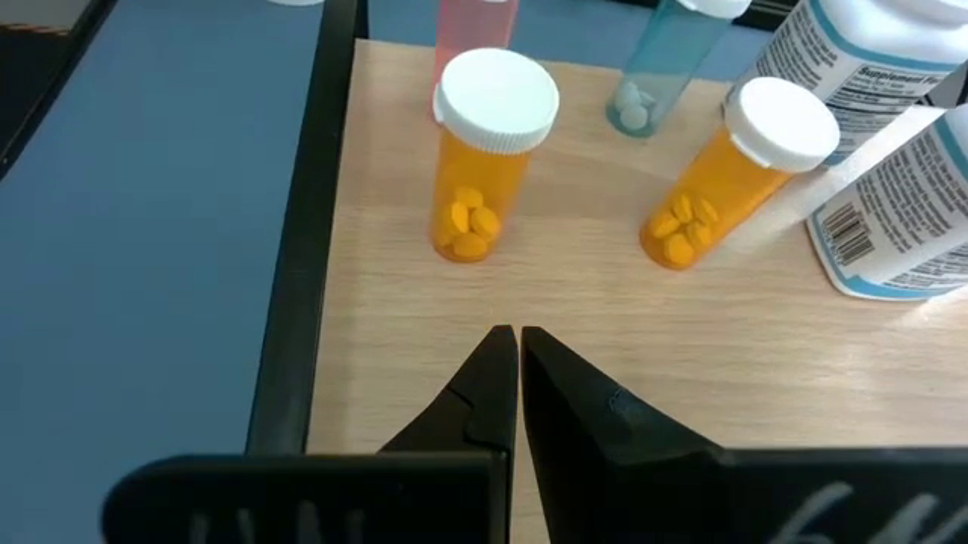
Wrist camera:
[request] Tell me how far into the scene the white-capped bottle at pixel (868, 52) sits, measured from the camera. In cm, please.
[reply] about 15.4 cm
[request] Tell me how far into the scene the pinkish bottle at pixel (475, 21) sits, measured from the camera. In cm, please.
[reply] about 14.4 cm
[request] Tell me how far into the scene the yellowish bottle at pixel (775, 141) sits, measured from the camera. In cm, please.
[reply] about 11.6 cm
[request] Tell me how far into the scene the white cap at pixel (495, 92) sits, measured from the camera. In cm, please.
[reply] about 11.1 cm
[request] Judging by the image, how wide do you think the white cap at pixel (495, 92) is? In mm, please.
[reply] about 27 mm
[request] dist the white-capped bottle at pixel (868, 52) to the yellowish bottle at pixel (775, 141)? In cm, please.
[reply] about 7.5 cm
